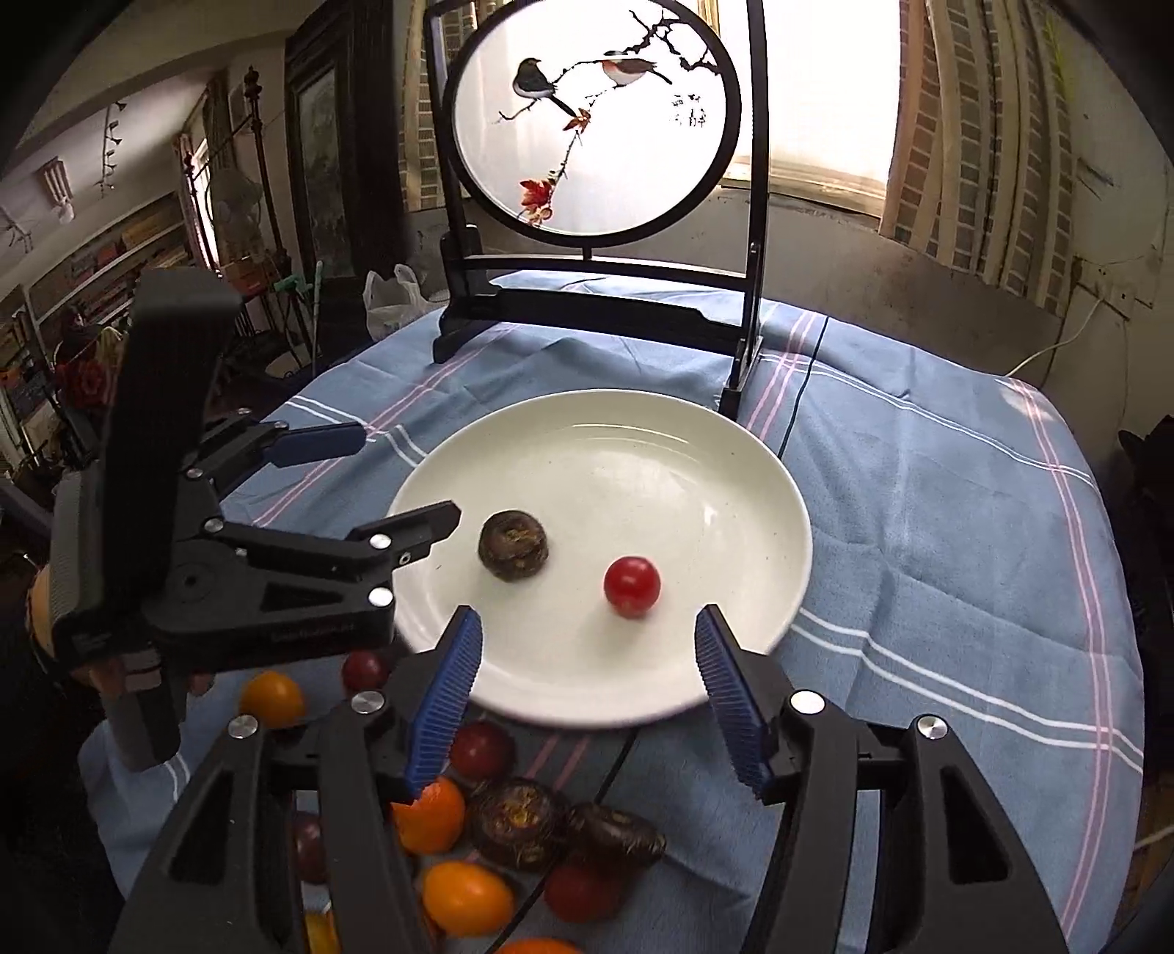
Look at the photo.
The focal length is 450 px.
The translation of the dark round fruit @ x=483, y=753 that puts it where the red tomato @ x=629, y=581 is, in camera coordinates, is 7 cm right, 7 cm up and 5 cm forward.
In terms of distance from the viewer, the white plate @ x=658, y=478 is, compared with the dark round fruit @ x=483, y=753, farther.
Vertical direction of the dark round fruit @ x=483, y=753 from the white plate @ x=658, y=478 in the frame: down
